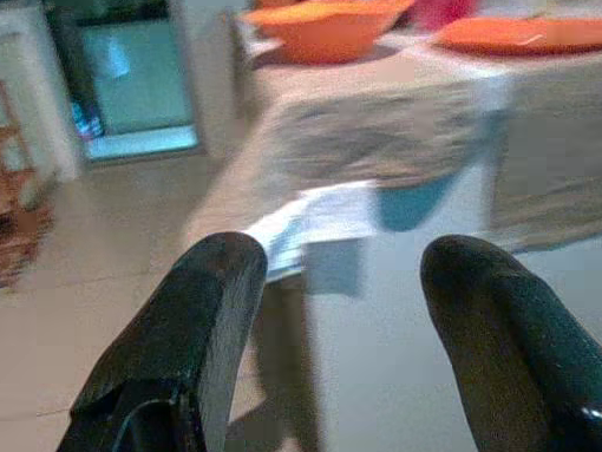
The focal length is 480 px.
Which object, the point at 577,342 or the point at 313,104, has more distance to the camera? Reply in plain English. The point at 313,104 is further.
In terms of distance to the camera, which is greater: the point at 534,308 or the point at 332,210? Reply in plain English. I think the point at 332,210.
How much distance separates the camera from the point at 319,385? Give it in m. Reply in plain English. I'd say 0.600 metres.
From the camera, how far is the point at 432,179? Give it in m. Reply in plain English. Its depth is about 0.444 metres.
camera to the point at 337,177 distance pls
Give it in m. Reply in plain English. I'd estimate 0.441 metres.
Estimate, in the real 3D scene, the distance from the point at 577,342 to the point at 432,179. Give it in m. Reply in plain English. Close to 0.394 metres.
